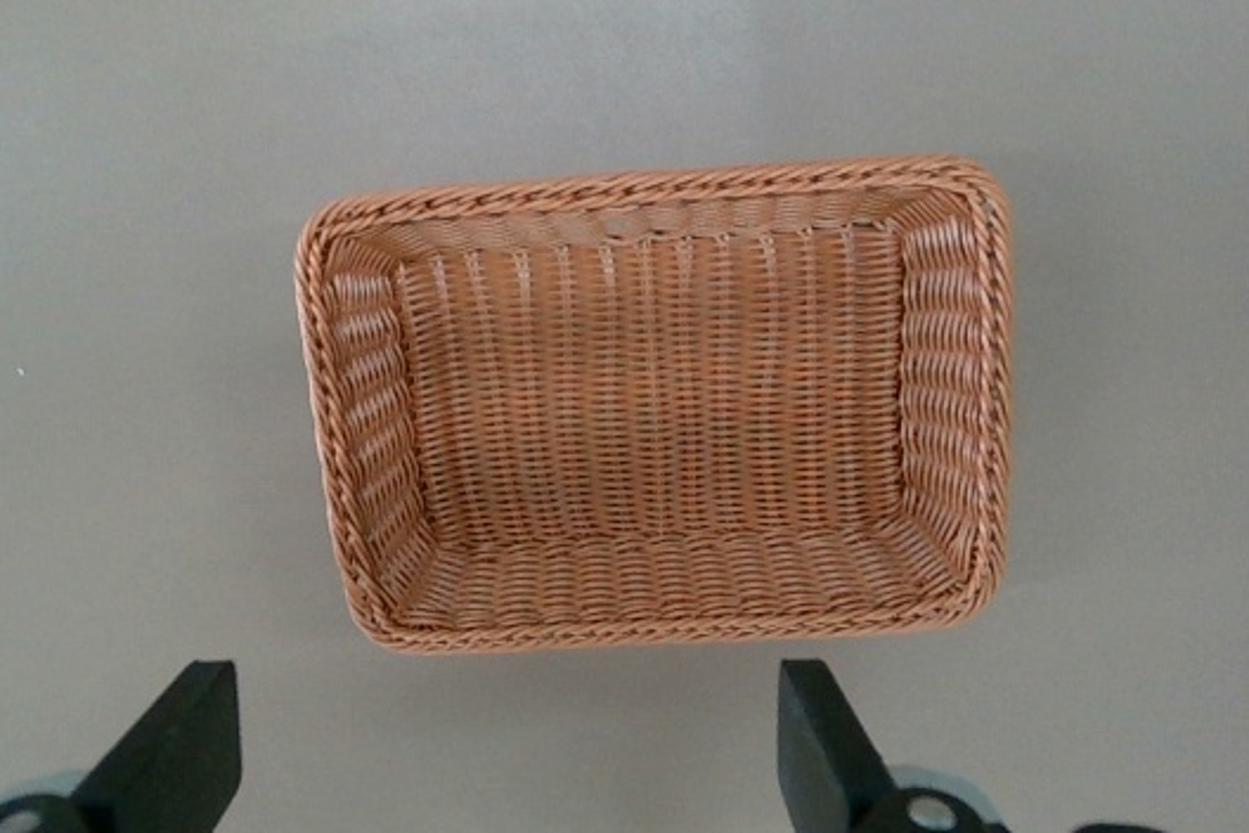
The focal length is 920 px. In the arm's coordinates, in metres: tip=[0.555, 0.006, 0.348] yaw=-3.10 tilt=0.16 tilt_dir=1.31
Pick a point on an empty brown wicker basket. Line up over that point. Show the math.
Empty brown wicker basket: at (351, 467)
Where the gripper would land: (579, 297)
Offset right in the picture ≈ -0.115 m
Offset up in the picture ≈ -0.076 m
Picture right, in the arm's axes = (cos(yaw), sin(yaw)) = (cos(-3.10), sin(-3.10)) = (-0.999, -0.042)
Picture up, in the arm's axes = (-sin(yaw), cos(yaw)) = (0.042, -0.999)
Move = offset right × picture right + offset up × picture up = -0.115 × (-0.999, -0.042) + (-0.076) × (0.042, -0.999) = (0.112, 0.081) m
Goal = tip + move = (0.555, 0.006) + (0.112, 0.081) = (0.667, 0.087) m
Distance to move = √(0.112² + 0.081²) = 0.138 m
Lined up already (within 0.02 m)? 0.138 ≥ 0.02, so no
